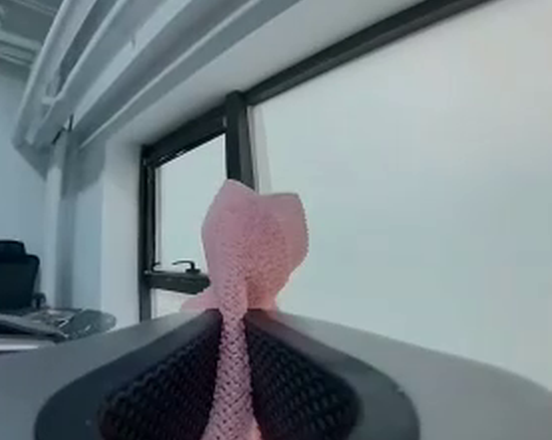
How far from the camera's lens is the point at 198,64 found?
3.617ft

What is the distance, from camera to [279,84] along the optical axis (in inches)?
47.26

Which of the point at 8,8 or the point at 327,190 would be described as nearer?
the point at 327,190

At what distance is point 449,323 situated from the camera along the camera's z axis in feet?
2.861

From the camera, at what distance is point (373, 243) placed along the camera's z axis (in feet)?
3.374

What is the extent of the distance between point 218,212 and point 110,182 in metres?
1.887

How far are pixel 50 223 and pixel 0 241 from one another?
511mm

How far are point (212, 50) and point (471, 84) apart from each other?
936mm

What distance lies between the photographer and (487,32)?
2.437 ft

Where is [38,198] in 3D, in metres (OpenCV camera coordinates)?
(-2.027, -0.116, 2.119)

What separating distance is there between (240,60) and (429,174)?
2.640ft

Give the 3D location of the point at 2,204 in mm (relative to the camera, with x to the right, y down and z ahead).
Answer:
(-2214, -36, 1882)

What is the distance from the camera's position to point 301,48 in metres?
1.028

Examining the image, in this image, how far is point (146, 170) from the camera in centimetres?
186.2

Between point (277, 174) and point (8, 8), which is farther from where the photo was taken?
point (8, 8)

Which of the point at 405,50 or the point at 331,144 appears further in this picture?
the point at 331,144

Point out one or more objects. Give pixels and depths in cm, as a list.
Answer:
- cloth (234, 349): 10.8 cm

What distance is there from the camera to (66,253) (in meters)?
2.051
